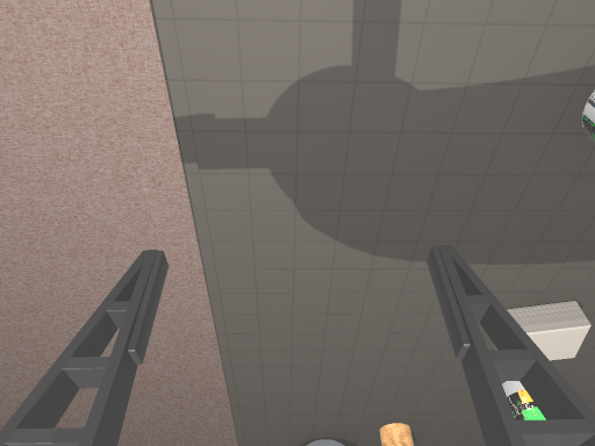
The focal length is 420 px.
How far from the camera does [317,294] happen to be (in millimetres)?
355

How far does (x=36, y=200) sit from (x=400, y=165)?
116.4 centimetres

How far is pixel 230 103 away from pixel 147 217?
1029 millimetres

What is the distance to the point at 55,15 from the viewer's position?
0.818 metres

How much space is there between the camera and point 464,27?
20.9 centimetres

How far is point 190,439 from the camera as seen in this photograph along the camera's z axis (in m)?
2.305

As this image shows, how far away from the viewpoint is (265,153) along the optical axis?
0.257 metres

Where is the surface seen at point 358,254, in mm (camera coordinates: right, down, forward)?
(47, 25, 322)

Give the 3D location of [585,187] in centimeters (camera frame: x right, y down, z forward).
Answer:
(19.5, -2.4, 28.2)

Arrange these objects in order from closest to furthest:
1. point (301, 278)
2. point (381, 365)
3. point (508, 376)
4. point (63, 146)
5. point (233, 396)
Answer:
point (508, 376), point (301, 278), point (381, 365), point (233, 396), point (63, 146)

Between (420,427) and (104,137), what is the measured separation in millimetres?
913

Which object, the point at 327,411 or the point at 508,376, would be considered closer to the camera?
the point at 508,376

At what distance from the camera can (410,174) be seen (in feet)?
0.888

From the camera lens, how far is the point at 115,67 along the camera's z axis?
2.924 feet

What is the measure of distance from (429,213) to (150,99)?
822 mm

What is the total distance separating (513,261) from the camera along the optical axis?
1.088 ft

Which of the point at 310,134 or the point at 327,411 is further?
the point at 327,411
